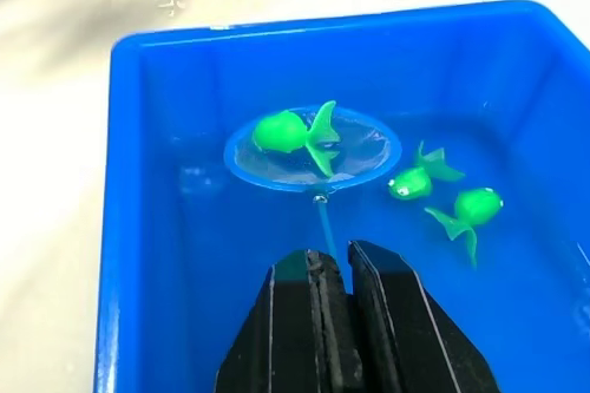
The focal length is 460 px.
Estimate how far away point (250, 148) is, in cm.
20.5
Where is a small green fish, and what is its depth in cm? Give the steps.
Pixel: (477, 204)
Opposite edges: (449, 238), (497, 194)
Size in the image = sqrt((497 - 449)^2 + (238 - 194)^2) = 65 px
Physical size: about 3.1 cm
Distance = focal length * physical size / size in the image = 460 * 3.1 / 65 = 21.9 cm
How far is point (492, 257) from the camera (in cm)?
20.8
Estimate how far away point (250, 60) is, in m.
0.21
